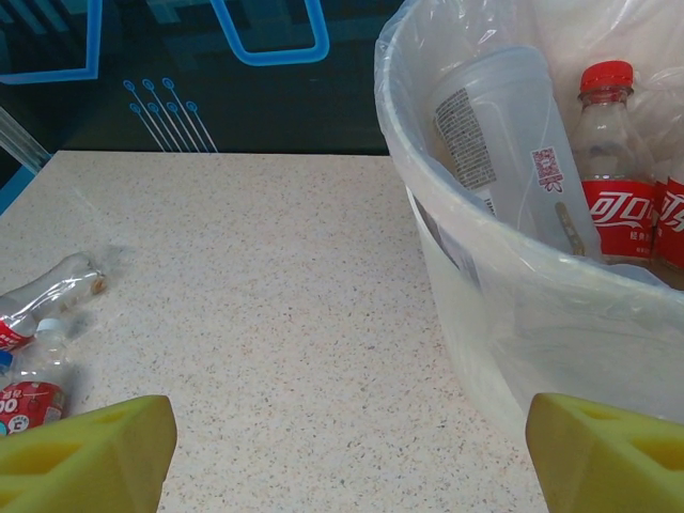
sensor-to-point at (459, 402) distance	38.6 cm
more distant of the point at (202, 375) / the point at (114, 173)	the point at (114, 173)
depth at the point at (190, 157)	69.3 cm
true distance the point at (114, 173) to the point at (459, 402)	66.4 cm
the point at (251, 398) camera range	43.3 cm
